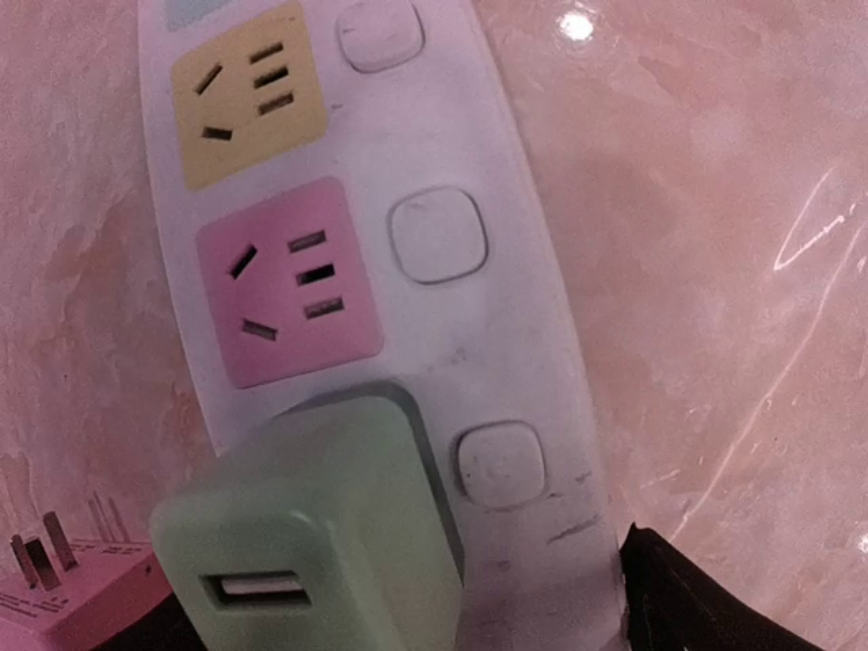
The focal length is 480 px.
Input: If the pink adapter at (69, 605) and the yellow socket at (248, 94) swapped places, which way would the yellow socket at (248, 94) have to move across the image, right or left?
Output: left
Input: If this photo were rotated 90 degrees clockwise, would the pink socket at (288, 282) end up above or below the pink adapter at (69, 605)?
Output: below
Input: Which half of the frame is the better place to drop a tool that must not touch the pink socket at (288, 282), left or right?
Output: right
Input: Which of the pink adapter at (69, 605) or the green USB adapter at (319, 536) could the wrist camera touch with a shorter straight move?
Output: the green USB adapter
